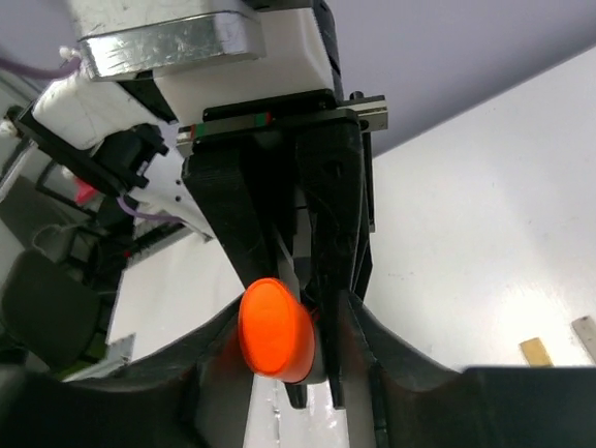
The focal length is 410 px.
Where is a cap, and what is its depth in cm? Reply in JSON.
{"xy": [276, 328], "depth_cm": 11.1}
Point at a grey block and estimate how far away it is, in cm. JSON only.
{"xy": [594, 340], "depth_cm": 43.3}
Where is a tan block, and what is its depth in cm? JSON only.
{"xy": [536, 352], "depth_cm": 45.2}
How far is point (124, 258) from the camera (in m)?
2.71
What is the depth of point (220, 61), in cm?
10.2
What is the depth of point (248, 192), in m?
0.15
